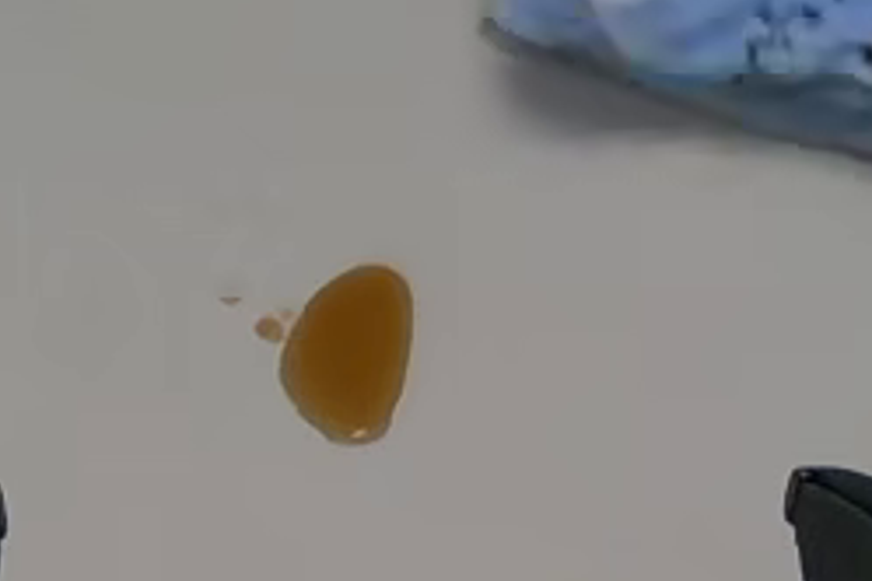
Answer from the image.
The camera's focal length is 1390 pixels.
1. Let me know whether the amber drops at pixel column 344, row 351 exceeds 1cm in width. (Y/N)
Y.
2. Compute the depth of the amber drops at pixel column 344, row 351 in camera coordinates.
The camera is 333mm from the amber drops at pixel column 344, row 351.
